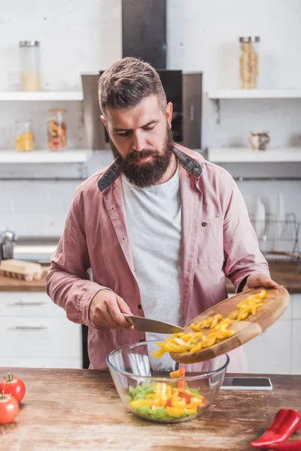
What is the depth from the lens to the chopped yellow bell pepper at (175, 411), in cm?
146.3
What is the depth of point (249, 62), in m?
3.40
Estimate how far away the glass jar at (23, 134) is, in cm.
360.2
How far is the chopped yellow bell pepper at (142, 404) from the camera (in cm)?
147.7
